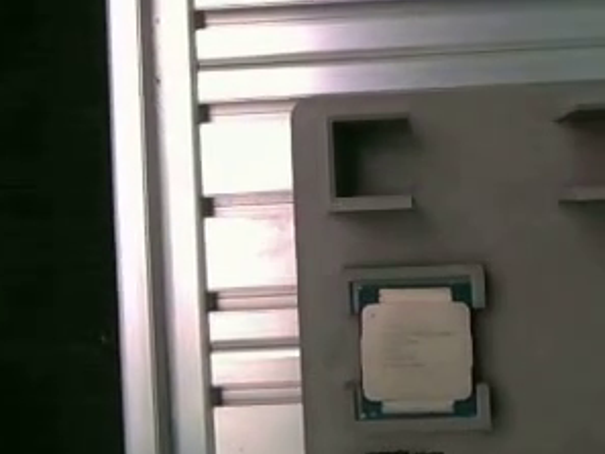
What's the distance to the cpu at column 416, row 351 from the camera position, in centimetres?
I'd say 31.8 cm.
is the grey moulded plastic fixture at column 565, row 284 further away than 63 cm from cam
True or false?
false
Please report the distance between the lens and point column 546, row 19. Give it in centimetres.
I'd say 32.9 cm.
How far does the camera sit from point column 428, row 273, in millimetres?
I'd say 320 mm.
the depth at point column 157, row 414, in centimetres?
About 35.1 cm.
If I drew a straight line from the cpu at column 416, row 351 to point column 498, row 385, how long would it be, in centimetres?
About 4.1 cm, straight-line.
